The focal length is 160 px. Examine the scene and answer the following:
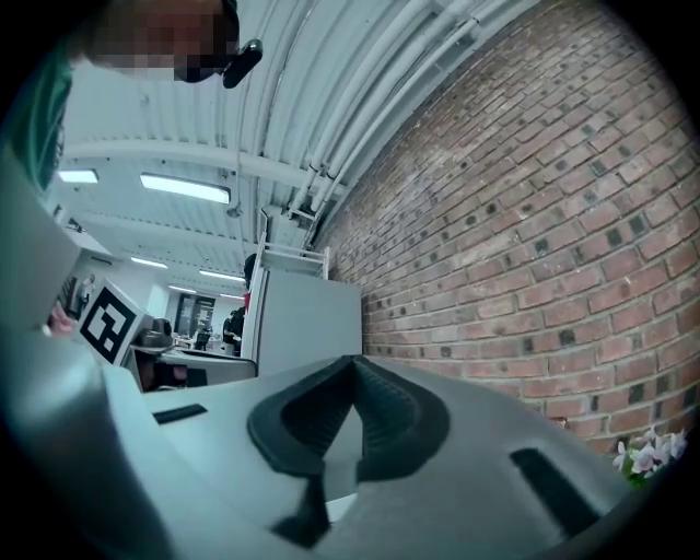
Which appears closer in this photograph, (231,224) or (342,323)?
(342,323)

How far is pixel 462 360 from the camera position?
0.434 m

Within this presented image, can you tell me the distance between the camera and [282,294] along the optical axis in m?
0.694

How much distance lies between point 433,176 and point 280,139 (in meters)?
1.571

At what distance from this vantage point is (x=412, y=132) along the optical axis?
2.664 feet

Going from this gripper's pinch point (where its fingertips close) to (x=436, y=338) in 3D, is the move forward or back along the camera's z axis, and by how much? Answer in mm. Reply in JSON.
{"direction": "forward", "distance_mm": 428}

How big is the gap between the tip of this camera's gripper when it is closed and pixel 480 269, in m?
0.531

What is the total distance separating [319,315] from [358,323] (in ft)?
0.696

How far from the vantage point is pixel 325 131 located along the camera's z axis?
3.184ft

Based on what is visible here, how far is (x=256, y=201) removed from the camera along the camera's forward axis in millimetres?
2058

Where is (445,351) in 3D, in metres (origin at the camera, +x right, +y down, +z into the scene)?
(0.317, 0.265, 0.492)

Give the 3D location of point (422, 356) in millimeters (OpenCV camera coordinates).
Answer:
(267, 313, 568)

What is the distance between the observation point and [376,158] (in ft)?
3.873

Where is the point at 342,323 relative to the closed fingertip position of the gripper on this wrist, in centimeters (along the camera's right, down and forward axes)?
(-4.4, 18.9, 69.1)

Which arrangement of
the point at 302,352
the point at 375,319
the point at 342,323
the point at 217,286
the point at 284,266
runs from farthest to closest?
1. the point at 217,286
2. the point at 284,266
3. the point at 375,319
4. the point at 342,323
5. the point at 302,352

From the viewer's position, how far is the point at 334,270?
1.532 meters

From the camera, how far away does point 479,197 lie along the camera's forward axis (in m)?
0.460

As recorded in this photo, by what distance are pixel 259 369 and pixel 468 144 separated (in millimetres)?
1238

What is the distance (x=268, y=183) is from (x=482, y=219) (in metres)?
2.240

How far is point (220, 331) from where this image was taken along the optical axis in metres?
3.646

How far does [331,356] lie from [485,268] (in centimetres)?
70.1

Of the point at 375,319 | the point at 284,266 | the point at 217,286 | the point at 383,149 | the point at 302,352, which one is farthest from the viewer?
the point at 217,286

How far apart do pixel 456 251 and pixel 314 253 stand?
47.73 inches

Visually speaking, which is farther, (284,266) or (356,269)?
(284,266)

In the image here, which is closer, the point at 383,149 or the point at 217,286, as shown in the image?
the point at 383,149

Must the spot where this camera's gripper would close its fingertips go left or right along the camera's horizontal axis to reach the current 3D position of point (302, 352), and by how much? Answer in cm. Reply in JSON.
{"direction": "left", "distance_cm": 21.1}

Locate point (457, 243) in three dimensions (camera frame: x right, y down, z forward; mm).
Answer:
(373, -111, 527)
